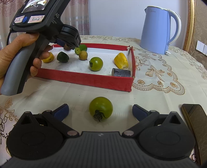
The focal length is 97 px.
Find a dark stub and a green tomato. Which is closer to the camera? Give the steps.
Dark stub: pixel (121, 72), depth ≈ 17.7 cm
Green tomato: pixel (101, 107), depth ≈ 12.8 cm
Compare the depths: 12.8 < 17.7
Answer: green tomato
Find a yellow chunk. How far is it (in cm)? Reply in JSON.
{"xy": [121, 62], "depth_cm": 24.3}
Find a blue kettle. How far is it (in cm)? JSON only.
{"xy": [158, 31], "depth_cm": 33.3}
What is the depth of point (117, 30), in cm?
110.2
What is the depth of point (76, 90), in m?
0.19
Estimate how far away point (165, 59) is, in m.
0.33
